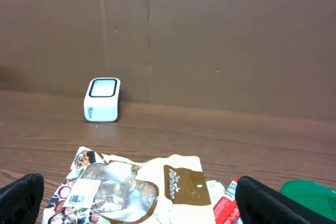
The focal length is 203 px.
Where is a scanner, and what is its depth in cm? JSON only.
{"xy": [103, 100], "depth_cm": 52.6}
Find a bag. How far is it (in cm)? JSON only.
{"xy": [130, 189], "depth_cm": 30.2}
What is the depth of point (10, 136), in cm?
48.8
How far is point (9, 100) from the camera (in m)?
0.71
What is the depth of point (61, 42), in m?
0.67
